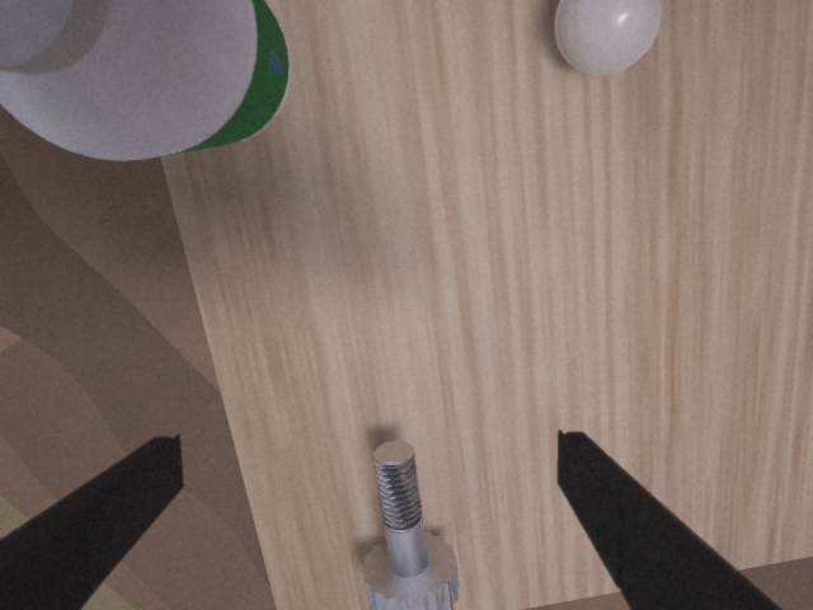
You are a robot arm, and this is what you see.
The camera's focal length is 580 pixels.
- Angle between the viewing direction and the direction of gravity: 18 degrees
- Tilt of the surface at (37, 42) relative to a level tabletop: 1 degree
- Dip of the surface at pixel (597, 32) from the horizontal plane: 36 degrees
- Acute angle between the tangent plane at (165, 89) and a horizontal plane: 60 degrees
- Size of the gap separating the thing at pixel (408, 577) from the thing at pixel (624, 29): 18.0 centimeters
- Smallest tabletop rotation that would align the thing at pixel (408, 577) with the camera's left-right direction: 83 degrees
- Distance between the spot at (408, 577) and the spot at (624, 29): 25.7 centimeters
